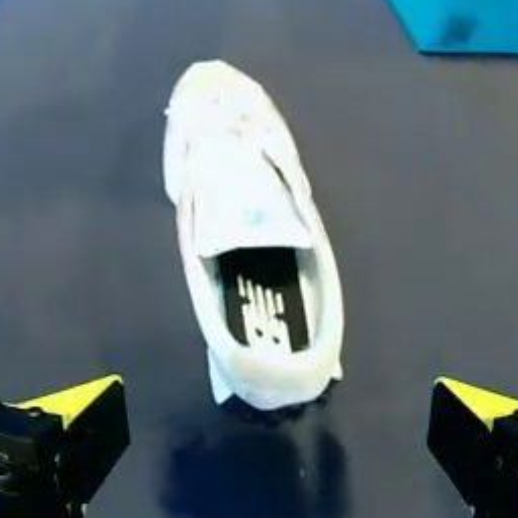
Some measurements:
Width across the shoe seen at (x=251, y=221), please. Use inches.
Around 3.4in
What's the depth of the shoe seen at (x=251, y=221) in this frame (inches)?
Around 9.5in
